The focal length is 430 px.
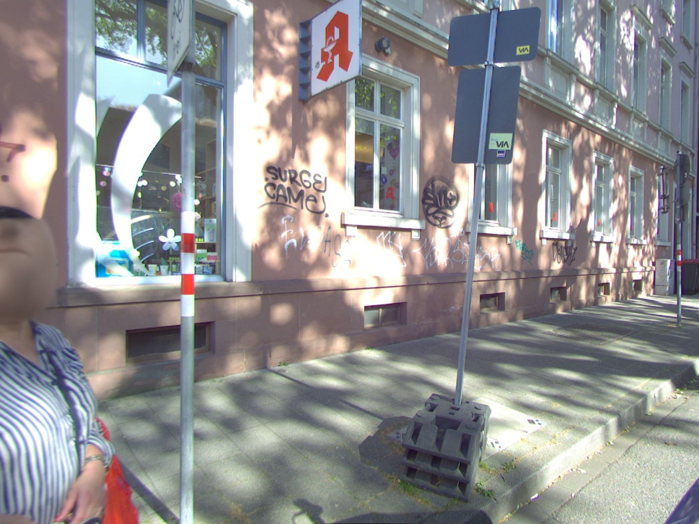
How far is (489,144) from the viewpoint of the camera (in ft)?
9.60

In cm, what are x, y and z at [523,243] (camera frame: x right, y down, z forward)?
(329, -33, 805)

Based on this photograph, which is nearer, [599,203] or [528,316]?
[528,316]

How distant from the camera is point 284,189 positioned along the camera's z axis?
480 centimetres

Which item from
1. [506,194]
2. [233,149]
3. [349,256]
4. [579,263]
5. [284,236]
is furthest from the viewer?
[579,263]

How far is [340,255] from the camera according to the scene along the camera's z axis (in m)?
5.31

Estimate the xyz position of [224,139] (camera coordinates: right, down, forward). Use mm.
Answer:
(-1309, -1235, 4600)

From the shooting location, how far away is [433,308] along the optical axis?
6.33 m

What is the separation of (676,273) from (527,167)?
877 centimetres

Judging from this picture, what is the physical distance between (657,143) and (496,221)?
9174 millimetres

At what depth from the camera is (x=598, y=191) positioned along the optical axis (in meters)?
10.6

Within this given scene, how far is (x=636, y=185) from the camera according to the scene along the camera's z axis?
1252 centimetres

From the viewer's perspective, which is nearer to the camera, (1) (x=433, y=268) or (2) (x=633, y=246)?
(1) (x=433, y=268)

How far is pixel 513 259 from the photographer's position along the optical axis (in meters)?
7.82

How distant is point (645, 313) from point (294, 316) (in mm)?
7928

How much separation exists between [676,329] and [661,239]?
7278 mm

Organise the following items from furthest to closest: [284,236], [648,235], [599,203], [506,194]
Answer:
[648,235], [599,203], [506,194], [284,236]

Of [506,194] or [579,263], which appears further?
[579,263]

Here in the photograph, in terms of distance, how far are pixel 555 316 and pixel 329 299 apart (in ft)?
17.0

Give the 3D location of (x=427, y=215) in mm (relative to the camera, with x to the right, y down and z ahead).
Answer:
(1130, -638, 6200)

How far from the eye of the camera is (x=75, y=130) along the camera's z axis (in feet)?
11.8

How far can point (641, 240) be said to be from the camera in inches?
472

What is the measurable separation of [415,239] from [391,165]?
1.20m
